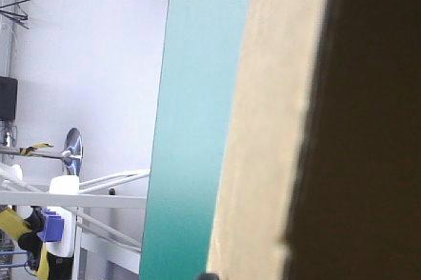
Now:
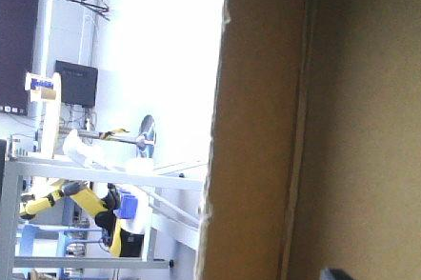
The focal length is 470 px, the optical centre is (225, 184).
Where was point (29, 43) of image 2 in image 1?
out of view
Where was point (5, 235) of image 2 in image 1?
out of view
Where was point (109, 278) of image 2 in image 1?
out of view
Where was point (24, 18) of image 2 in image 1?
out of view
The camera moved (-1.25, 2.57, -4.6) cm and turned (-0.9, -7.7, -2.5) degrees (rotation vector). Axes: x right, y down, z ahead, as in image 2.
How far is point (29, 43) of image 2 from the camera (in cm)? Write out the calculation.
Same point in image 1: out of view, so can't triangulate
Estimated depth ~ 400.6 cm
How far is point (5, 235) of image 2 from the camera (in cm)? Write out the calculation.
Same point in image 1: out of view, so can't triangulate
Estimated depth ~ 99.8 cm
